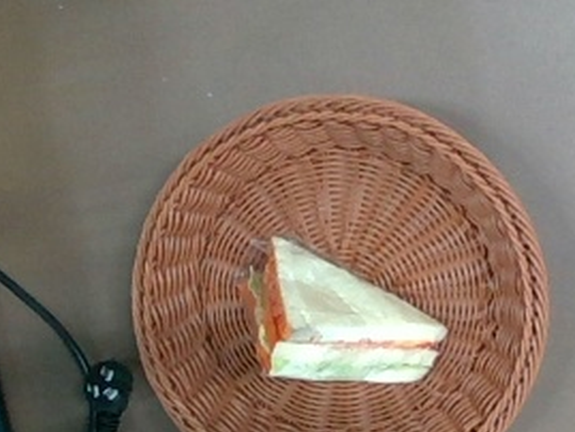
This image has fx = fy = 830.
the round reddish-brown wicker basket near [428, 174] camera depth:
0.585 m
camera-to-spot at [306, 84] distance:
0.616 m
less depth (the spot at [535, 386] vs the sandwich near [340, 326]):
the sandwich near [340, 326]
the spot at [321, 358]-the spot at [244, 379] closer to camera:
the spot at [321, 358]
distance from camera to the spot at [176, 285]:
0.618 m
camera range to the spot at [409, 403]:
0.613 m
